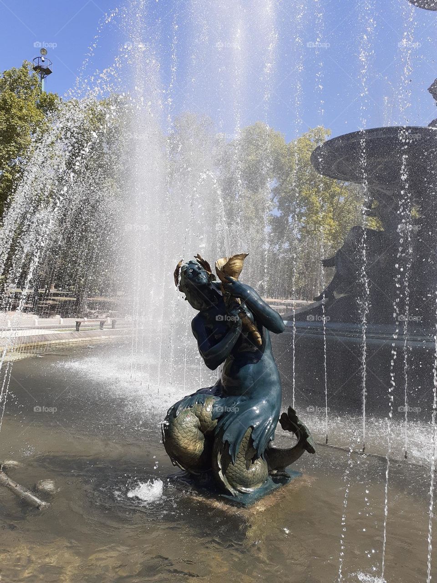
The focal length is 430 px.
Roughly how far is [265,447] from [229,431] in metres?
0.38

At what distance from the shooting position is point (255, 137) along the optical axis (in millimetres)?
32250

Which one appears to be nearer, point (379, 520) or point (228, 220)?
point (379, 520)

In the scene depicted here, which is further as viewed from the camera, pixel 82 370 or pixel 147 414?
pixel 82 370

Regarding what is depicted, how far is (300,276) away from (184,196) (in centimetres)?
1270

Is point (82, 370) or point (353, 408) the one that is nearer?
point (353, 408)

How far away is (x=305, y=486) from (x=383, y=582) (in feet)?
4.54

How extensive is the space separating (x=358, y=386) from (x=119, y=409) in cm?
386

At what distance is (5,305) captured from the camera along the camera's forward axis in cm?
2242

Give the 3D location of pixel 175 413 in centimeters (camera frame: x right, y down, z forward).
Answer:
(-34, 96, 340)

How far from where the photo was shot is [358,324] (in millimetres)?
8328

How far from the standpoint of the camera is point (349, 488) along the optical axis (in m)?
3.87

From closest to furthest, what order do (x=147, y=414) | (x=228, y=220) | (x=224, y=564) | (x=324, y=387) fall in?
(x=224, y=564)
(x=147, y=414)
(x=324, y=387)
(x=228, y=220)

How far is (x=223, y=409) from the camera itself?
11.5 feet

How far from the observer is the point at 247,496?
131 inches

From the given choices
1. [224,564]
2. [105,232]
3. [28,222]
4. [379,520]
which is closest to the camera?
[224,564]

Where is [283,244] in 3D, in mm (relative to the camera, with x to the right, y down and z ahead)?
(4740, -3386, 31266)

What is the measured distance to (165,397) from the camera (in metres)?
7.32

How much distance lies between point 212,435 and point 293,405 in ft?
12.5

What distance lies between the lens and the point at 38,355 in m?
11.0

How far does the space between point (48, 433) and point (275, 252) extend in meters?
27.4

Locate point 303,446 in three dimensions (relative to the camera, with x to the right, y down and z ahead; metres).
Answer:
(0.70, 1.28, 3.58)

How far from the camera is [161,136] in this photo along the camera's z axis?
20.8 meters
